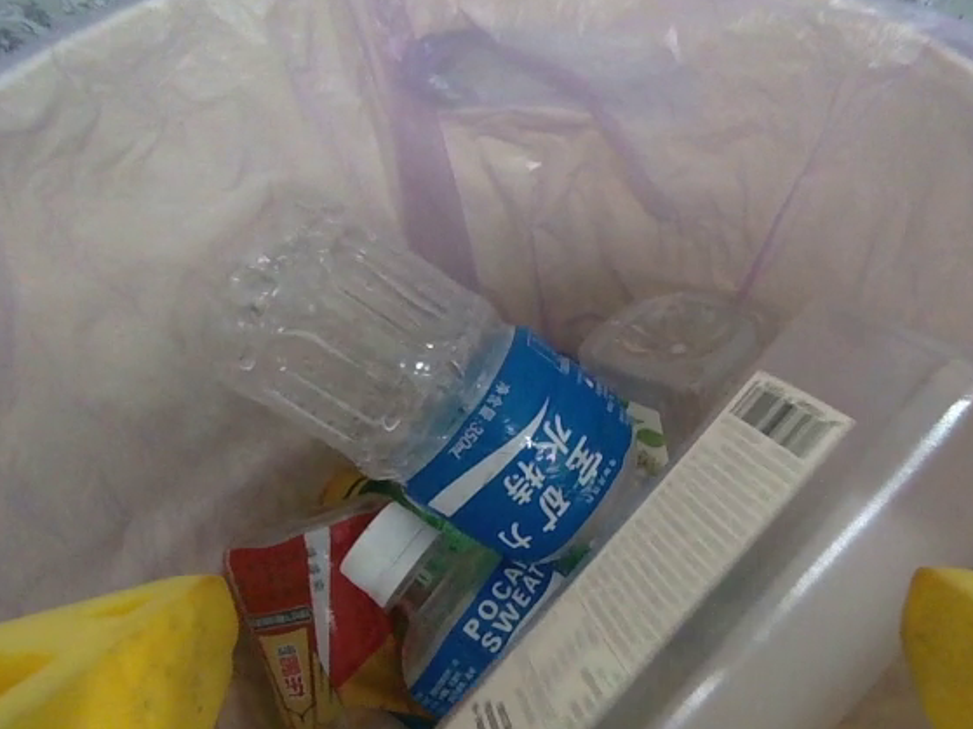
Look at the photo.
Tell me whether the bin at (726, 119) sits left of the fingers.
No.
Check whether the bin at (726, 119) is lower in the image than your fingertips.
No.
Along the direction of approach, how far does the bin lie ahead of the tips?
Around 5.5 inches.
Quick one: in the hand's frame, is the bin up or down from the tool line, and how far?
Up by 1.9 inches.
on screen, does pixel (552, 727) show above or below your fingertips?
Below.
